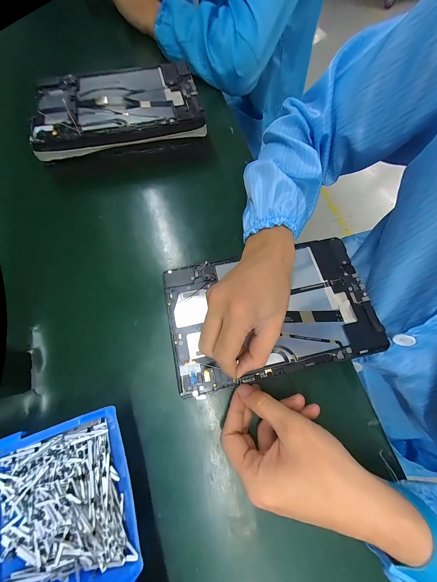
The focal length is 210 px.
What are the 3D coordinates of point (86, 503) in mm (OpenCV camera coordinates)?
(-117, 190, 189)

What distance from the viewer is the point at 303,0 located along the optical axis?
1.391ft

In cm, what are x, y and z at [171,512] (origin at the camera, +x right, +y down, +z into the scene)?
(-4.5, 21.3, 20.5)

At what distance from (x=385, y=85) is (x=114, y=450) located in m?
0.44

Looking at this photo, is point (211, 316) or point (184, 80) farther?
point (184, 80)

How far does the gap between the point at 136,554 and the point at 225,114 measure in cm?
71.7

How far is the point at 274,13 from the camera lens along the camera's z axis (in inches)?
14.01

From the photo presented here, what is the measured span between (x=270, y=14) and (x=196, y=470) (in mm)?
663

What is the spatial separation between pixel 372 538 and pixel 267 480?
73mm

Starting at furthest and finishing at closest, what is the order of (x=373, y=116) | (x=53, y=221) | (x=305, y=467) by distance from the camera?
(x=53, y=221) > (x=373, y=116) > (x=305, y=467)

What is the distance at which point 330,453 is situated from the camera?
0.16m

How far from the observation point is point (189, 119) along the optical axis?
0.31m

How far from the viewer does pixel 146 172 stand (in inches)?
14.01

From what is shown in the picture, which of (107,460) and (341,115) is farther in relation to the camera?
(341,115)

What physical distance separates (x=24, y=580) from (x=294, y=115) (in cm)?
53.4

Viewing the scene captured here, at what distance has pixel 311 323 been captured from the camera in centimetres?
25.2

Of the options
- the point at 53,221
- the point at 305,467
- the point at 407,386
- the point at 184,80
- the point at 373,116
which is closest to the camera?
the point at 305,467

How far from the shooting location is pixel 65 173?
32.4 centimetres

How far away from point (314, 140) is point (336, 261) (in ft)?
0.49

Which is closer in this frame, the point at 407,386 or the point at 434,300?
the point at 434,300

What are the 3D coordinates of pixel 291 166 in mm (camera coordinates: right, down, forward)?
(89, -151, 259)

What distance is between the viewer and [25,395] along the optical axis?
0.739 ft

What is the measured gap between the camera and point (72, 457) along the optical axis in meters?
0.20
